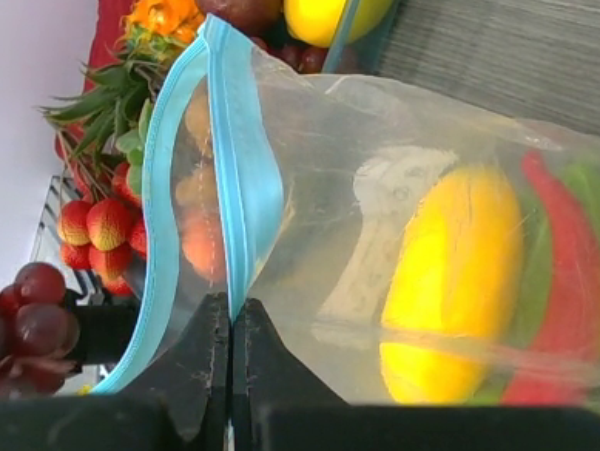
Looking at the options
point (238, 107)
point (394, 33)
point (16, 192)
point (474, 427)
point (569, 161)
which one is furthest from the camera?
point (16, 192)

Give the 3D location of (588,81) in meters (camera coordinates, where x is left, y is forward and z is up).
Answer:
(-0.152, 0.334, 0.076)

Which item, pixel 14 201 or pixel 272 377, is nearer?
pixel 272 377

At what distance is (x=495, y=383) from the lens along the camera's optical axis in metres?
0.266

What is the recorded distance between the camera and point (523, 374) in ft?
0.892

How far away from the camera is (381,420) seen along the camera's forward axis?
0.035 meters

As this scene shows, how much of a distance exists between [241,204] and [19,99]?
0.699 metres

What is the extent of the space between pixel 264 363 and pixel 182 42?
39.1cm

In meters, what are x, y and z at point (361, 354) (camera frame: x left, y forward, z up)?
(-0.023, 0.229, -0.048)

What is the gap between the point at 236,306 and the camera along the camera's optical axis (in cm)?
13.1

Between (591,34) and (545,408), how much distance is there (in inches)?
13.71

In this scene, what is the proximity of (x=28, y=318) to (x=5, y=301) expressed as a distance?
19 mm

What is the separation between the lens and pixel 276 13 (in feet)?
1.358

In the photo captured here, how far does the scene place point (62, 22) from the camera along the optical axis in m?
0.724

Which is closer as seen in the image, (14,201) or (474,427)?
(474,427)

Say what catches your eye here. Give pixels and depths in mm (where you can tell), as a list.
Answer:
- clear zip-top bag [367,176]
- red chili [563,269]: 274 mm
- teal zipper [247,161]: 151 mm

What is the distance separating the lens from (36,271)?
26.8 centimetres

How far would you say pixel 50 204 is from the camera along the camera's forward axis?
0.823 meters
